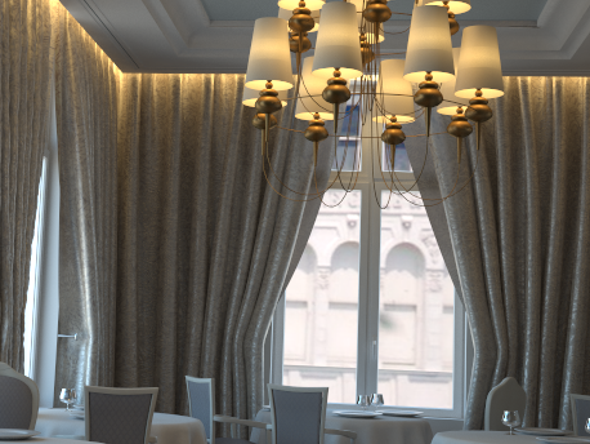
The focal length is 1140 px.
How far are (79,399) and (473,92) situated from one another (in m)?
5.26

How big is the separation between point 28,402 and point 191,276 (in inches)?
170

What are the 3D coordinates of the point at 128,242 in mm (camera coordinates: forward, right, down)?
(11206, -1649, 198)

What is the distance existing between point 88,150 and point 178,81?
1960 mm

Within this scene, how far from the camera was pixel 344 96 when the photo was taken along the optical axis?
5.71 meters

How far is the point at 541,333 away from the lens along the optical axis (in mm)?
10906

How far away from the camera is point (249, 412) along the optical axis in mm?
10899

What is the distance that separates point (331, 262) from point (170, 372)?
7279 mm

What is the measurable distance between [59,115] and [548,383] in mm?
5083

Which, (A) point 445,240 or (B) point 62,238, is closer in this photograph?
(B) point 62,238

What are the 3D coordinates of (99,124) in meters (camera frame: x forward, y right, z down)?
(10.39, -1.80, -0.90)

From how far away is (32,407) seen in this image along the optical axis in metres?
6.93

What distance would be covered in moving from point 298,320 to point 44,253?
324 inches

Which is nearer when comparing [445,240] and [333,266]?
[445,240]

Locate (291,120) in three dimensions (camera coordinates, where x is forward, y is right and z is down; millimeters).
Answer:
(11323, -36, -1002)

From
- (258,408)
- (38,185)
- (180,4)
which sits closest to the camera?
(38,185)

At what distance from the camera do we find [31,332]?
997cm

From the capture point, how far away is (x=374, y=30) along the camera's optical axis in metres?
6.34

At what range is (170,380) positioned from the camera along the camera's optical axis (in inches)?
433

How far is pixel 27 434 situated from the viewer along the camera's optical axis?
613cm

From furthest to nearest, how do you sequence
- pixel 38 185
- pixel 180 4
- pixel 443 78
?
pixel 180 4, pixel 38 185, pixel 443 78

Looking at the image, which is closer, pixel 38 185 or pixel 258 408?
pixel 38 185

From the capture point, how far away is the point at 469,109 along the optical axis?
6.10 metres
